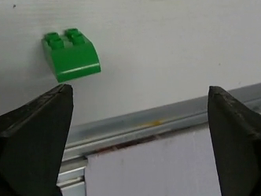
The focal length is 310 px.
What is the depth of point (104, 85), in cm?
28.7
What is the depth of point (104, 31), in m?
0.269
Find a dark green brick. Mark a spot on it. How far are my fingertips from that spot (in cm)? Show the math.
Where the fingertips would meet: pixel (138, 92), depth ≈ 14.9 cm
Dark green brick: pixel (71, 57), depth ≈ 22.0 cm
Ahead = object depth - fingertip depth = 22.0 - 14.9 = 7.1 cm
Right of the fingertips ≈ -5.1 cm
Down from the fingertips ≈ -1.7 cm
Total distance = sqrt(ahead^2 + right^2 + down^2) = sqrt(7.1^2 + (-5.1)^2 + (-1.7)^2) = 8.9 cm
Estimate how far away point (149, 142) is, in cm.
33.2
